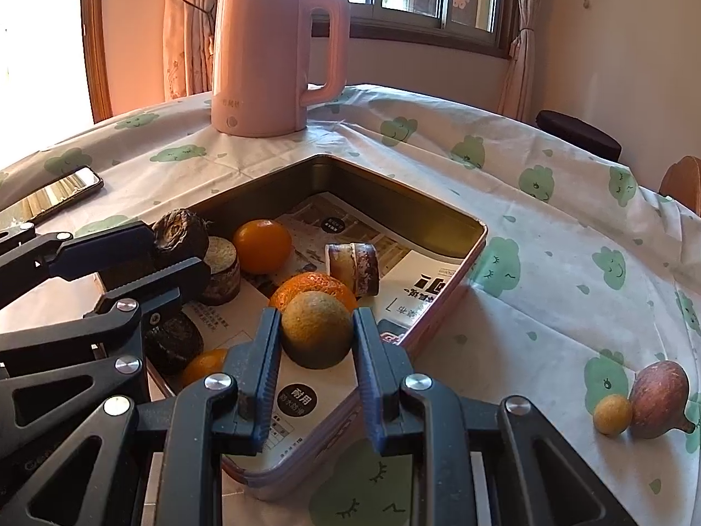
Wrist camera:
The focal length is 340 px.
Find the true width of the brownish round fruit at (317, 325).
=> 2.3 centimeters.
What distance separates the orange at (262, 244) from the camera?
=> 20.1 centimeters.
